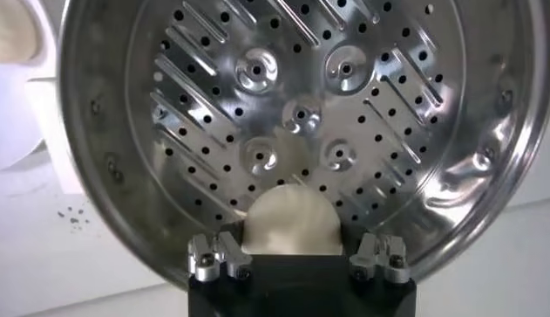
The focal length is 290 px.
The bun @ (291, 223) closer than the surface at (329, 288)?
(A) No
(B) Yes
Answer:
A
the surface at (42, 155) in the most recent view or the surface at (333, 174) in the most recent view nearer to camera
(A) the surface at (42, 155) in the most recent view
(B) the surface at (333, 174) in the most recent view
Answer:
B
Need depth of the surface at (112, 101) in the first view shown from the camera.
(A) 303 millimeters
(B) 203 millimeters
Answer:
B
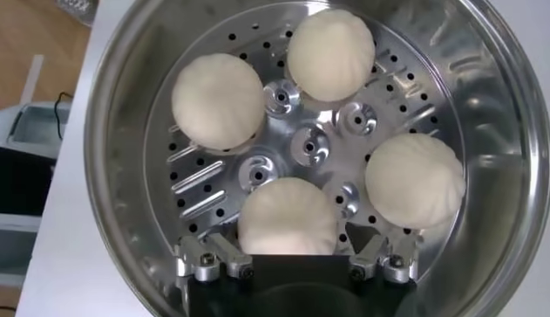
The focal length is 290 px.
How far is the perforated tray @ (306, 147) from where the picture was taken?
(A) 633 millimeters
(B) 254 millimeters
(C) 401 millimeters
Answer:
B
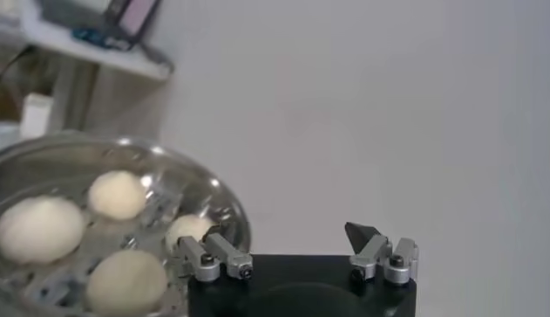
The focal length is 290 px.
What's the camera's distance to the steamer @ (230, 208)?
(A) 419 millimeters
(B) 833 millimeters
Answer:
A
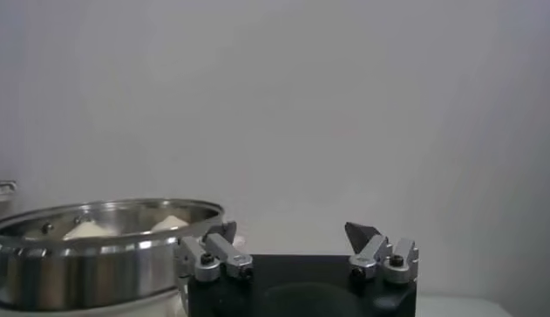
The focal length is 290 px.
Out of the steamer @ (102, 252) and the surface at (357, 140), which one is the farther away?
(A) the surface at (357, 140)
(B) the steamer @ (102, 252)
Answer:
A
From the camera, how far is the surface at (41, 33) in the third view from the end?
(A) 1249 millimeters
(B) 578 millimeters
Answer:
A
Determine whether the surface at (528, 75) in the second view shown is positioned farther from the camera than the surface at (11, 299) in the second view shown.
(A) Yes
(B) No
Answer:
B
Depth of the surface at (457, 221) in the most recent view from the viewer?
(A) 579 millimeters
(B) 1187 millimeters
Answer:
A
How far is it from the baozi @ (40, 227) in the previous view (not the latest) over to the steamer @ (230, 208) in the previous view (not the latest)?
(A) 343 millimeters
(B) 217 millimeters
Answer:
B
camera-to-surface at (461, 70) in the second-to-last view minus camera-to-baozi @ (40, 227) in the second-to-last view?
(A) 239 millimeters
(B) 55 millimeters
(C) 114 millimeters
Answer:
B
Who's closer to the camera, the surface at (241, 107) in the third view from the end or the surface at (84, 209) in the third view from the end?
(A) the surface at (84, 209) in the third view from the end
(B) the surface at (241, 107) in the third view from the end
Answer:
B
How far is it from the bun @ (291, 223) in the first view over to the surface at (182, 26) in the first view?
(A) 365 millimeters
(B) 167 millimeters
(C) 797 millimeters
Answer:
B
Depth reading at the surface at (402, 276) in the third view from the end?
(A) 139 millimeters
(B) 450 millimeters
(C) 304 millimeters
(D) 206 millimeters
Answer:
A
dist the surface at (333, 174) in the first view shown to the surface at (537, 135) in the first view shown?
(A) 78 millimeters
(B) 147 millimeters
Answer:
B
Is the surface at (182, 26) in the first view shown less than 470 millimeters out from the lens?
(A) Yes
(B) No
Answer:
A
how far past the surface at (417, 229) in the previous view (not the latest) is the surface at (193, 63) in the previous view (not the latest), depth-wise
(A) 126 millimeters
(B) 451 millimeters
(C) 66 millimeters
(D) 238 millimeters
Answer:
B
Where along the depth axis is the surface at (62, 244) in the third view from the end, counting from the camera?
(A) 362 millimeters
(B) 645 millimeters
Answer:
A
